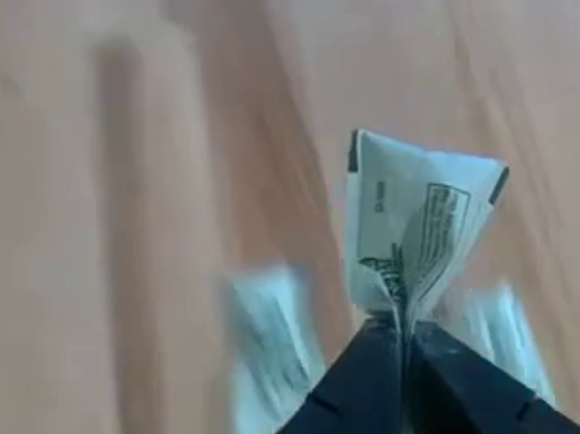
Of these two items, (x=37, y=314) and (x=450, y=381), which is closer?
(x=450, y=381)

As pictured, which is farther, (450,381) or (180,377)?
(180,377)

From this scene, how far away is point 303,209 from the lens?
243 mm

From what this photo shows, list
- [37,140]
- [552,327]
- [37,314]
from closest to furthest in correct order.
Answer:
1. [552,327]
2. [37,314]
3. [37,140]

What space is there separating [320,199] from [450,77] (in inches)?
3.04

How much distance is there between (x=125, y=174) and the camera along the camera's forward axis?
255mm

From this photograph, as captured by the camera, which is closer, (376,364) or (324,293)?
(376,364)

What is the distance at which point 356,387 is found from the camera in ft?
0.26

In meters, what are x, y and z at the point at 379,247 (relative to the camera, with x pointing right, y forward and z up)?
(0.015, 0.102, -0.005)

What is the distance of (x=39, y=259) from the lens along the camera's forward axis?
0.807 ft

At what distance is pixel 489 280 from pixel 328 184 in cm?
7.2

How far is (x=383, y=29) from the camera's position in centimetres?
26.8

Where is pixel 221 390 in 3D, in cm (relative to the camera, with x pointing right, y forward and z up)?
(-2.4, 22.2, -6.2)

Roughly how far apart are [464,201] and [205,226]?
6.24 inches

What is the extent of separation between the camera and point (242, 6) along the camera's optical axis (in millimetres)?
279

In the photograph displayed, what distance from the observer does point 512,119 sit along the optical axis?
0.814 ft

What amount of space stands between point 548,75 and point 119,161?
0.18 metres

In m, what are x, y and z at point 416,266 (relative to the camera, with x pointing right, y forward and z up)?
(0.021, 0.100, -0.008)

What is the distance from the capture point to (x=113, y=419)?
22.2 cm

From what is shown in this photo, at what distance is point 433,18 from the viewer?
0.27 m

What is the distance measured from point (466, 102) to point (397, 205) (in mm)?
168

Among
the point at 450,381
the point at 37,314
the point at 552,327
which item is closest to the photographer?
the point at 450,381

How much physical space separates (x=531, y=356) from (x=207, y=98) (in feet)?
0.54
